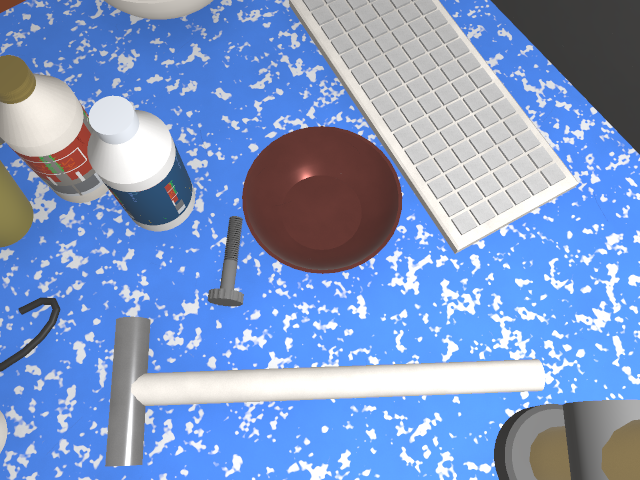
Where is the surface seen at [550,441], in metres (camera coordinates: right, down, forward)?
(0.156, 0.137, 0.408)

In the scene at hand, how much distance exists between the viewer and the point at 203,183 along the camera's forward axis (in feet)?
1.77

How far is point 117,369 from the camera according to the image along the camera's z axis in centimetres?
46.1

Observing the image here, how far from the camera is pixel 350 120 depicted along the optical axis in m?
0.56

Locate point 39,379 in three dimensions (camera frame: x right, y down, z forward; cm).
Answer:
(-22.5, 11.2, 48.1)

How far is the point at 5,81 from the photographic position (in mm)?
400

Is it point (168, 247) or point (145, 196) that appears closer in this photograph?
point (145, 196)

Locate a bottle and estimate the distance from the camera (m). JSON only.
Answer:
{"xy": [48, 130], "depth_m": 0.432}

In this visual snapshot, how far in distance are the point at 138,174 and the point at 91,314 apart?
0.14 meters

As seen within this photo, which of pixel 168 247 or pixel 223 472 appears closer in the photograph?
pixel 223 472

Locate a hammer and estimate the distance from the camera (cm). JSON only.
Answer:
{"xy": [281, 385], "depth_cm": 45.8}

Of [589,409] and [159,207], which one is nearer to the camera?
[589,409]

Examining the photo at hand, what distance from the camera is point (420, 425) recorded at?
1.558 feet

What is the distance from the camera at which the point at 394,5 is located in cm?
59.0

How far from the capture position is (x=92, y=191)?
0.52 meters

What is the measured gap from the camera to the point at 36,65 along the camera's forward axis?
578 millimetres

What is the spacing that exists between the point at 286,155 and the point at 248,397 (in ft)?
0.68

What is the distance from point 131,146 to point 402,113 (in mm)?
252

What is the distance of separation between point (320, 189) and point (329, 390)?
17.8 cm
